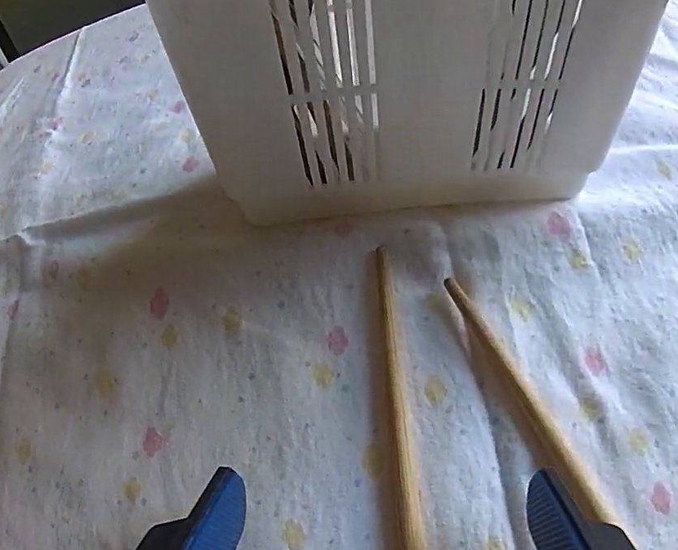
Looking through the camera, pixel (238, 461) is about 14.0cm away.
Looking through the camera, pixel (642, 5) is about 10.2cm away.
Looking through the camera, pixel (289, 74) is about 12.8cm away.
Looking through the camera, pixel (180, 189) is about 20.1cm away.
Looking through the camera, pixel (552, 308) is about 15.4cm away.
